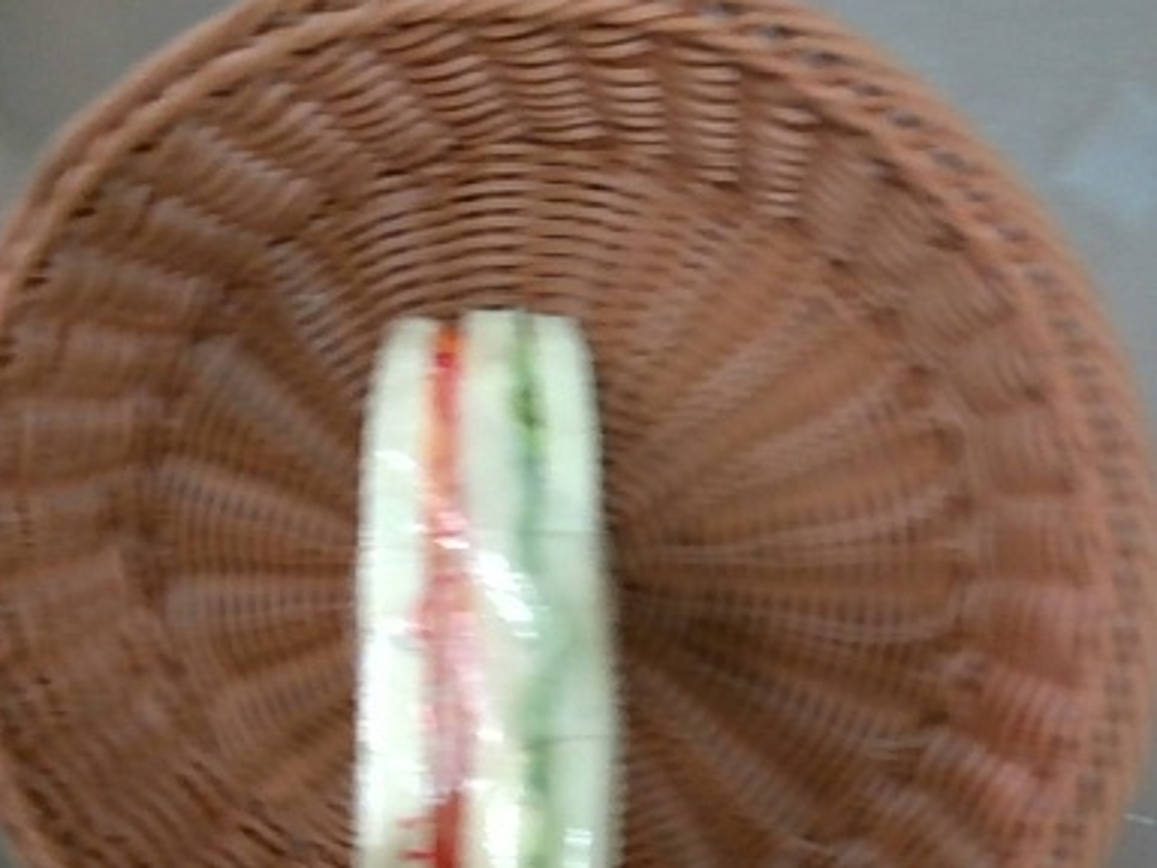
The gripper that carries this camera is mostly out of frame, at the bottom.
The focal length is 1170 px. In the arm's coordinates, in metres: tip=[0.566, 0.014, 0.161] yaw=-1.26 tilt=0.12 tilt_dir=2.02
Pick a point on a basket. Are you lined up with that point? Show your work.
Basket: at (869, 655)
Going straight down, the gripper lands at: (620, 674)
Offset right in the picture ≈ 0.056 m
Offset up in the picture ≈ -0.016 m
Picture right, in the arm's axes = (cos(yaw), sin(yaw)) = (cos(-1.26), sin(-1.26)) = (0.306, -0.952)
Picture up, in the arm's axes = (-sin(yaw), cos(yaw)) = (0.952, 0.306)
Move = offset right × picture right + offset up × picture up = 0.056 × (0.306, -0.952) + (-0.016) × (0.952, 0.306) = (0.002, -0.058) m
New position = tip + move = (0.566, 0.014) + (0.002, -0.058) = (0.568, -0.044) m
Distance to move = √(0.002² + (-0.058)²) = 0.058 m
Lined up (within 0.02 m)? 0.058 ≥ 0.02, so no
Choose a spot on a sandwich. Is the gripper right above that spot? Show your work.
Sandwich: at (480, 637)
Going straight down, the gripper lands at: (620, 674)
Offset right in the picture ≈ -0.026 m
Offset up in the picture ≈ 0.011 m
Picture right, in the arm's axes = (cos(yaw), sin(yaw)) = (cos(-1.26), sin(-1.26)) = (0.306, -0.952)
Picture up, in the arm's axes = (-sin(yaw), cos(yaw)) = (0.952, 0.306)
Move = offset right × picture right + offset up × picture up = -0.026 × (0.306, -0.952) + 0.011 × (0.952, 0.306) = (0.003, 0.028) m
New position = tip + move = (0.566, 0.014) + (0.003, 0.028) = (0.569, 0.042) m
Distance to move = √(0.003² + 0.028²) = 0.028 m
Lined up (within 0.02 m)? 0.028 ≥ 0.02, so no
